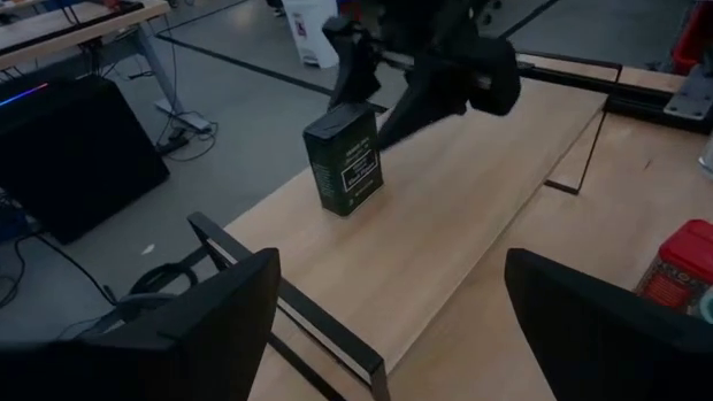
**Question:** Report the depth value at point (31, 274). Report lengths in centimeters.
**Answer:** 167.8 centimeters.

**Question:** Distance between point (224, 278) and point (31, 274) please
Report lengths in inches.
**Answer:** 85.3 inches.

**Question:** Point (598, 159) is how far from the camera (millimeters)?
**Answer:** 550 millimeters.

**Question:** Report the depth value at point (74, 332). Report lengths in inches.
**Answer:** 55.5 inches.

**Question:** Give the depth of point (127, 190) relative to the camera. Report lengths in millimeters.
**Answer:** 1924 millimeters.

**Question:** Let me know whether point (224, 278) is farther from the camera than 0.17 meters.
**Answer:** No.

